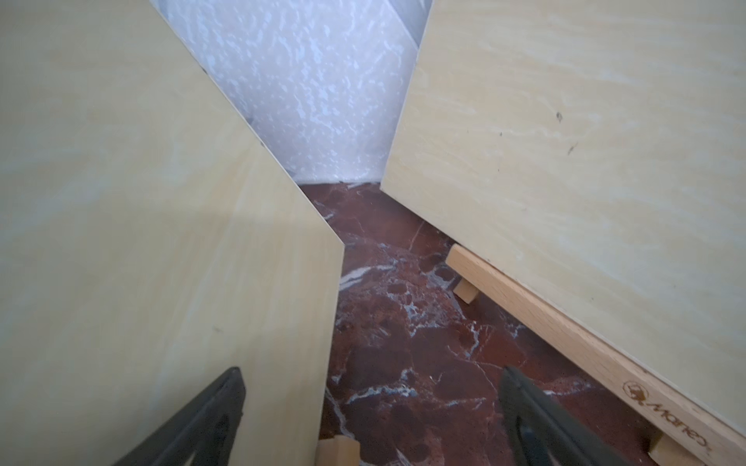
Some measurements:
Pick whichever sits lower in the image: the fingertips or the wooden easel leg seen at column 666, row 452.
The wooden easel leg seen at column 666, row 452.
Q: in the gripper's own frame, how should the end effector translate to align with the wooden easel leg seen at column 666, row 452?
187 millimeters right, then 104 millimeters down.
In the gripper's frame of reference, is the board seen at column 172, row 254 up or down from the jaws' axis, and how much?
33 millimeters up.
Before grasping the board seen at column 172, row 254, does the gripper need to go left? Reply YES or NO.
YES.
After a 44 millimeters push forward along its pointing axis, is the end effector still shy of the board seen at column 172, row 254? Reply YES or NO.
NO.
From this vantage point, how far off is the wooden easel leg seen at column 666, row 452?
165 millimeters.
